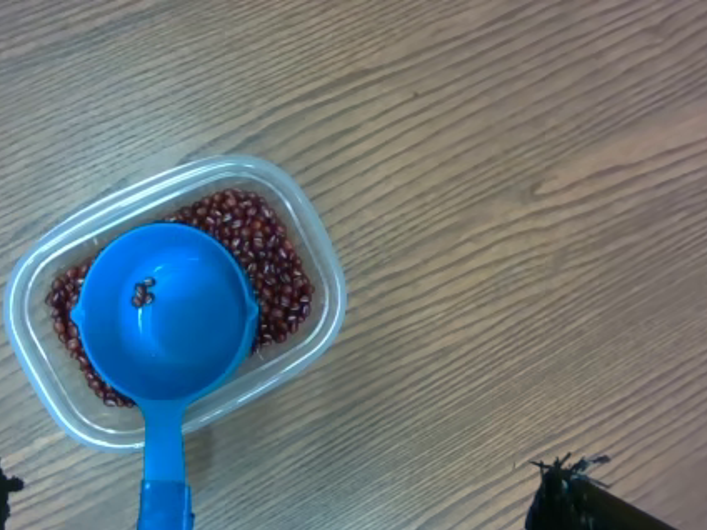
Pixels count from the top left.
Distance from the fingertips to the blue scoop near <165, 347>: 7.7 inches.
